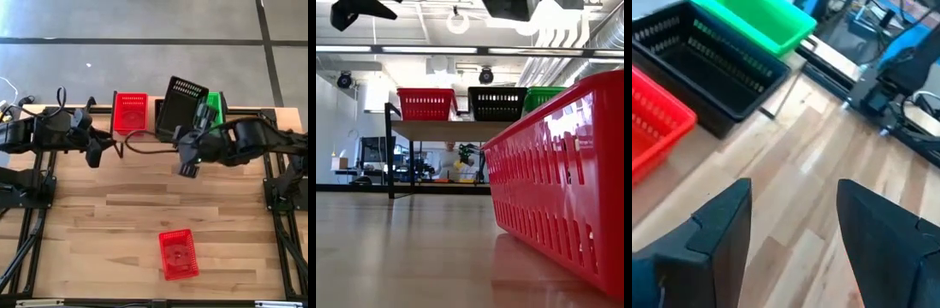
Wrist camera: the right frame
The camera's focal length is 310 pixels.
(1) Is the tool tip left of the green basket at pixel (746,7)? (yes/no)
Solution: no
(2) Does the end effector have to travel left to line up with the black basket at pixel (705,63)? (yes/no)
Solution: yes
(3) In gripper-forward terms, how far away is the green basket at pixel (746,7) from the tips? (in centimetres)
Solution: around 40.8 cm
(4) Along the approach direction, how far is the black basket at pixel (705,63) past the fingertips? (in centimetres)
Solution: around 30.8 cm
